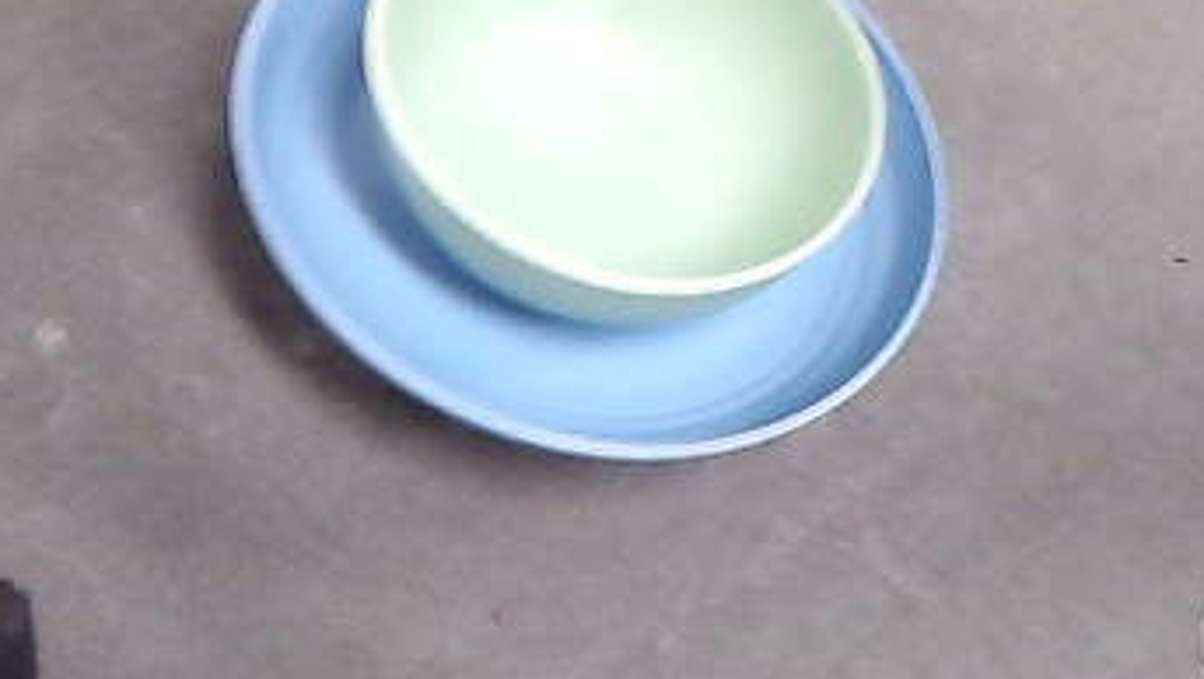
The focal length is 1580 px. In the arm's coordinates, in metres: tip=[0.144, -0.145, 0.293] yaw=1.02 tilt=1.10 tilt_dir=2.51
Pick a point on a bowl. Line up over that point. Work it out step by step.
Bowl: at (621, 78)
Going straight down, the gripper lands: below the picture
Gap right in the picture ≈ 0.030 m
Gap up in the picture ≈ 0.313 m
Picture right, in the arm's axes = (cos(yaw), sin(yaw)) = (cos(1.02), sin(1.02)) = (0.523, 0.852)
Picture up, in the arm's axes = (-sin(yaw), cos(yaw)) = (-0.852, 0.523)
Move = gap right × picture right + gap up × picture up = 0.030 × (0.523, 0.852) + 0.313 × (-0.852, 0.523) = (-0.251, 0.189) m
Goal = tip + move = (0.144, -0.145) + (-0.251, 0.189) = (-0.107, 0.044) m
Distance to move = √((-0.251)² + 0.189²) = 0.314 m
Lined up before the move (within 0.02 m)? 0.314 ≥ 0.02, so no
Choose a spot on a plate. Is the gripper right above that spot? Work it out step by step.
Plate: at (537, 393)
Going straight down, the gripper lands: below the picture
Gap right in the picture ≈ 0.009 m
Gap up in the picture ≈ 0.201 m
Picture right, in the arm's axes = (cos(yaw), sin(yaw)) = (cos(1.02), sin(1.02)) = (0.523, 0.852)
Picture up, in the arm's axes = (-sin(yaw), cos(yaw)) = (-0.852, 0.523)
Move = gap right × picture right + gap up × picture up = 0.009 × (0.523, 0.852) + 0.201 × (-0.852, 0.523) = (-0.167, 0.113) m
Goal = tip + move = (0.144, -0.145) + (-0.167, 0.113) = (-0.023, -0.032) m
Distance to move = √((-0.167)² + 0.113²) = 0.202 m
Lined up (within 0.02 m)? 0.202 ≥ 0.02, so no
